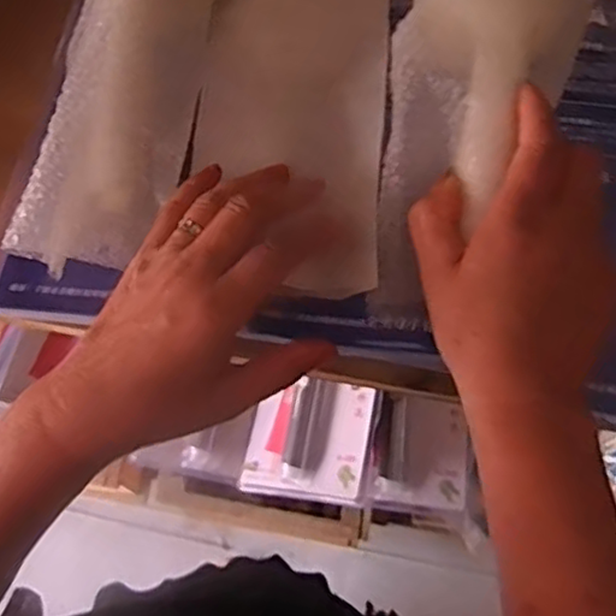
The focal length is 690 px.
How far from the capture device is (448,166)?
34.8 cm

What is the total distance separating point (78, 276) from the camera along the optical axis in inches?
15.17

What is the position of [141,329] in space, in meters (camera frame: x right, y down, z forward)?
(-0.075, 0.009, 0.314)

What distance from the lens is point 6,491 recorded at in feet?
1.037

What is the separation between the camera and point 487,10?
361 millimetres

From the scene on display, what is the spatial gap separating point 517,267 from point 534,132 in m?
0.066

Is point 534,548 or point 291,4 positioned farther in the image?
point 291,4

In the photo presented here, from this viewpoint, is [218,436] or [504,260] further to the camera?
[218,436]

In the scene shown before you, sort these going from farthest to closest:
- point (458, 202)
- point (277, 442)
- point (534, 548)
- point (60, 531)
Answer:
point (60, 531) > point (277, 442) > point (458, 202) > point (534, 548)

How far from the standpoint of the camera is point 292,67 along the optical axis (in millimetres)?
401

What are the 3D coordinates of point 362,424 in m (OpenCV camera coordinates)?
(0.060, 0.124, 0.788)

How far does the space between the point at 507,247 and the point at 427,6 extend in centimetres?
15.0

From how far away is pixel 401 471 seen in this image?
82.5 cm

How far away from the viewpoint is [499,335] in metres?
0.309

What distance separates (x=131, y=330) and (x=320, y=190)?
0.398 feet

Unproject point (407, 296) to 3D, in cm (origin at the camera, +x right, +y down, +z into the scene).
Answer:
(5.1, -0.7, 36.3)

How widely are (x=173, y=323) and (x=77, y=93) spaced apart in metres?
0.150

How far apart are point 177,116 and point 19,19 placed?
11.15 inches

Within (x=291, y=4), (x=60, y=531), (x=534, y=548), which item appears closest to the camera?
(x=534, y=548)

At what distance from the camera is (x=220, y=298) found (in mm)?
309

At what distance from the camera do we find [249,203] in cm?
33.2

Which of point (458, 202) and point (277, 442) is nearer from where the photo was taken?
point (458, 202)

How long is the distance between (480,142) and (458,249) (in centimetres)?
6.1
